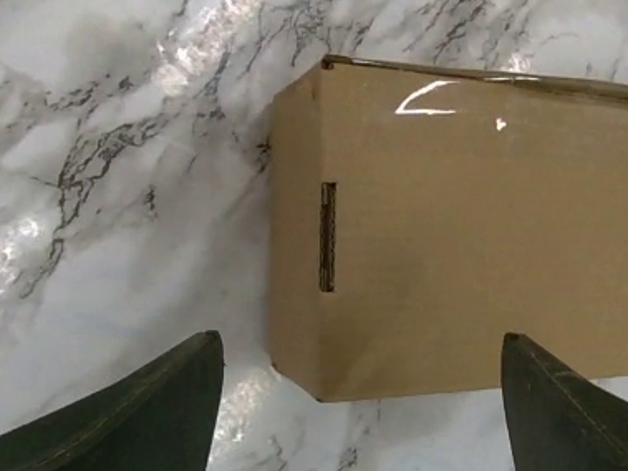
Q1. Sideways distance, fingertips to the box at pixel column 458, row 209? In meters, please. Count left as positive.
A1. -0.027

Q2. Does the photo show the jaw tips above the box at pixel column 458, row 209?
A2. no

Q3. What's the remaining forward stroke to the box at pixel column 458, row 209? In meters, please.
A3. 0.054

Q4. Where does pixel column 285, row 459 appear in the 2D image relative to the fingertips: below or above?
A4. below

